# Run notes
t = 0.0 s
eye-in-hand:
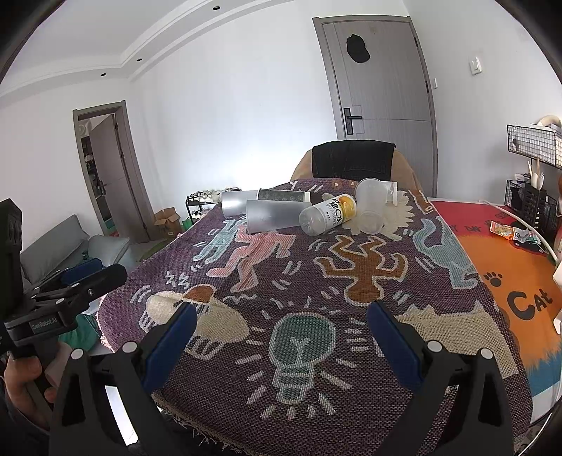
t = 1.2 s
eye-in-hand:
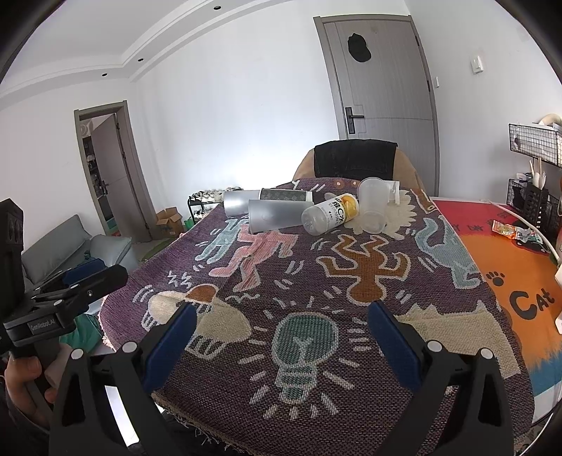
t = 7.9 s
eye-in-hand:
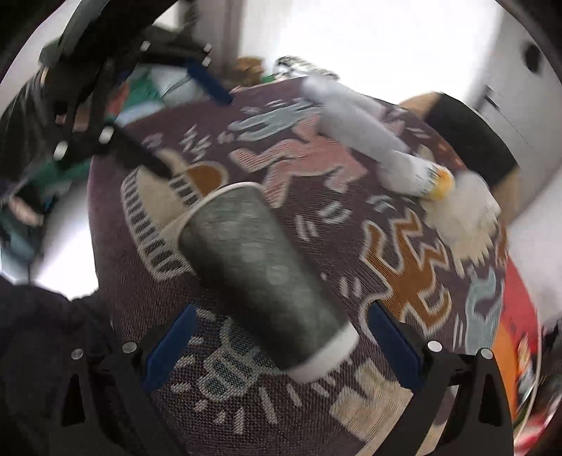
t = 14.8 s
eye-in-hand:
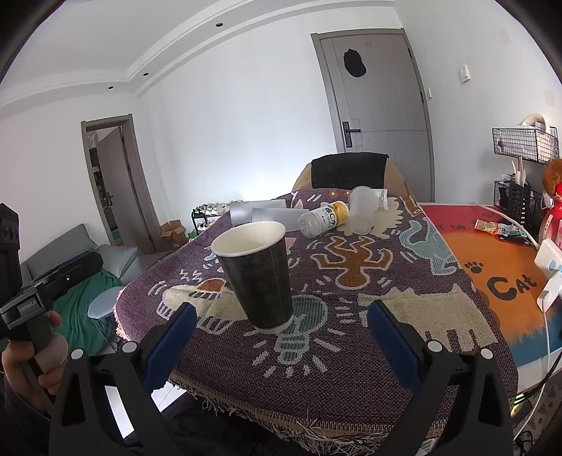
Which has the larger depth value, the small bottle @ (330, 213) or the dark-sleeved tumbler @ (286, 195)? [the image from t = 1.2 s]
The dark-sleeved tumbler
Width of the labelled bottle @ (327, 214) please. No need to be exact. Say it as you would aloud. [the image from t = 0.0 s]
Six centimetres
